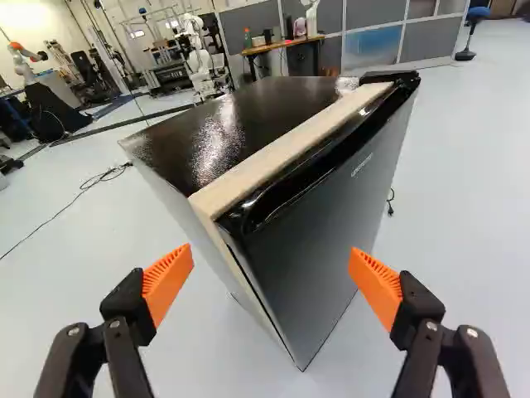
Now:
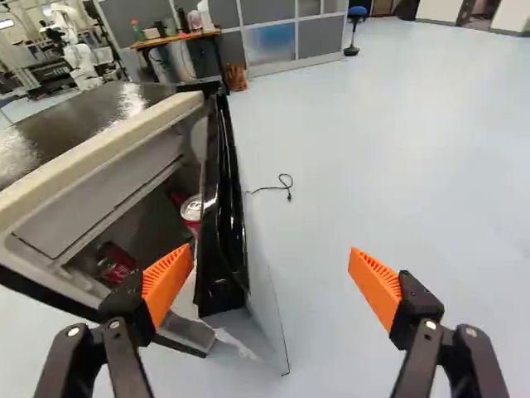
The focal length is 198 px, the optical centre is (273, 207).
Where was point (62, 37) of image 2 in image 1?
[191, 43]
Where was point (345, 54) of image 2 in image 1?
[457, 58]
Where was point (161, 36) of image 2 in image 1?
[266, 43]
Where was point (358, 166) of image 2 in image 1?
[482, 188]
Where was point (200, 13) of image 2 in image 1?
[307, 20]
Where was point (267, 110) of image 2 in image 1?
hidden
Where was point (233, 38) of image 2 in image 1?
[333, 43]
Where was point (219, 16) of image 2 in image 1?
[322, 22]
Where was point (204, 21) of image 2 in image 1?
[309, 28]
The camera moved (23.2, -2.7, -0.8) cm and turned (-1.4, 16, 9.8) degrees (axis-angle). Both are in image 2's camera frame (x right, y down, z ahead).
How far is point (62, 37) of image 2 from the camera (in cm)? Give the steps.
In image 1: (191, 43)
Lens distortion: too large to triangulate
Estimated depth: about 175.4 cm
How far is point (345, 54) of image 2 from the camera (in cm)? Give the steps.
In image 1: (457, 58)
Lens distortion: too large to triangulate
Estimated depth: about 379.7 cm
